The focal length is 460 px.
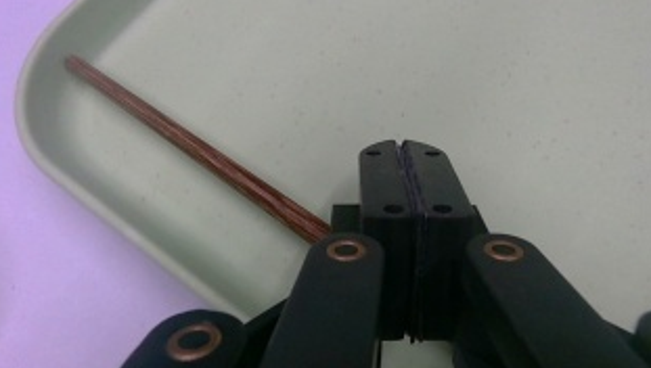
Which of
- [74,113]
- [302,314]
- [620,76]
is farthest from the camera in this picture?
[74,113]

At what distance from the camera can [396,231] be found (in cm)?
8.0

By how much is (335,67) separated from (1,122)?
0.335ft

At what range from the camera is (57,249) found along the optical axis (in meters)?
0.127

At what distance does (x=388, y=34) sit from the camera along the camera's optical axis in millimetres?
133

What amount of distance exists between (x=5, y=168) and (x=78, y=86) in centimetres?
3.1

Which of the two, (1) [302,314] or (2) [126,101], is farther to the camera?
(2) [126,101]

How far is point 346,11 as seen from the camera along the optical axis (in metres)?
0.138

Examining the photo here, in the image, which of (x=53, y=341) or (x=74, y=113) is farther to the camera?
(x=74, y=113)

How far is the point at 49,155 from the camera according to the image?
0.409ft

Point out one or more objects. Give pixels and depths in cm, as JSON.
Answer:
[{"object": "chopstick", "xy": [201, 159], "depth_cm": 12.4}]

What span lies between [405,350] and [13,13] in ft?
0.546

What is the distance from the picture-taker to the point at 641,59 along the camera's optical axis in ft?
0.382

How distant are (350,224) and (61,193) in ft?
0.293

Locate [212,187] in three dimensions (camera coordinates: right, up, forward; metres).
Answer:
(-0.029, -0.001, 0.122)

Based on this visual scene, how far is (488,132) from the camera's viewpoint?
0.380 ft

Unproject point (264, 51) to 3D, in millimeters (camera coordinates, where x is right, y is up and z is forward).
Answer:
(-17, 39, 137)

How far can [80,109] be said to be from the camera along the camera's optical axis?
0.452 feet
